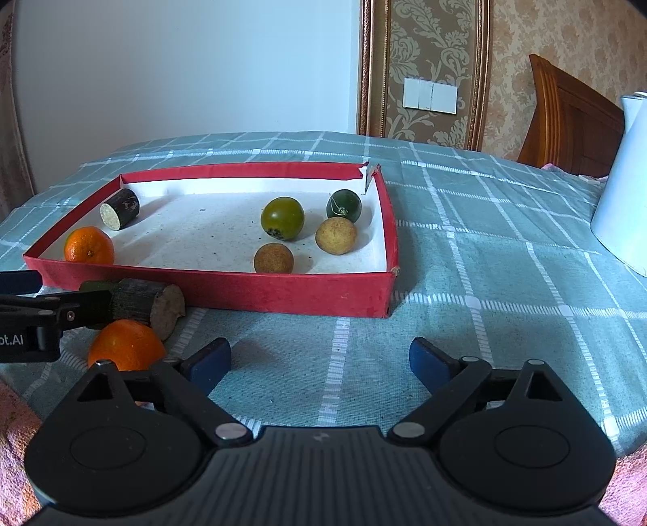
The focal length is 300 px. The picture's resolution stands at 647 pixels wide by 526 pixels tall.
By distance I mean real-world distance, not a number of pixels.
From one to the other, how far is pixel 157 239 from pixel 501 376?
0.274 meters

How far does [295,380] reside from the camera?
0.476 feet

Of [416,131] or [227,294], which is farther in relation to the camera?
[416,131]

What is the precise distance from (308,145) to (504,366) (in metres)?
0.466

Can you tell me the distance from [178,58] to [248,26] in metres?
0.227

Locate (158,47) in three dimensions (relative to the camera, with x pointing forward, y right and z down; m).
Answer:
(0.621, -0.483, -0.659)

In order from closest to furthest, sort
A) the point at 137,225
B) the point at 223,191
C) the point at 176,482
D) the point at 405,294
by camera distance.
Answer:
1. the point at 176,482
2. the point at 405,294
3. the point at 137,225
4. the point at 223,191

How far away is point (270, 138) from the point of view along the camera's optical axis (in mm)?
551

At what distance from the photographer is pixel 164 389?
71 millimetres

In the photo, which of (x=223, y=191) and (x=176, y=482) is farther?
(x=223, y=191)

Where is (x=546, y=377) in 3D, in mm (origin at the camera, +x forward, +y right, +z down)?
(68, 68, 33)

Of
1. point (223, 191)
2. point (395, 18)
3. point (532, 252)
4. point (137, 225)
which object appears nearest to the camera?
point (532, 252)

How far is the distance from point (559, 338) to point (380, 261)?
0.483 ft

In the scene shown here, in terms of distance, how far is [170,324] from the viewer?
15.9 centimetres

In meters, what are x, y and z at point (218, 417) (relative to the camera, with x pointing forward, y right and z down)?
(0.061, -0.023, 0.034)

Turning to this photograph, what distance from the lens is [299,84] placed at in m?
0.758

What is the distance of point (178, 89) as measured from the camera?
71.7 centimetres

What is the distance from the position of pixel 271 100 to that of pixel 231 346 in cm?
82.3

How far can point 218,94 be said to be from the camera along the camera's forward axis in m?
0.748

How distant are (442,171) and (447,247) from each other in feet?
0.754

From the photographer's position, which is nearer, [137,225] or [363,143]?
[137,225]

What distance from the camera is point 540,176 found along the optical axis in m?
0.485

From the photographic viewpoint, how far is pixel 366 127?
764 mm
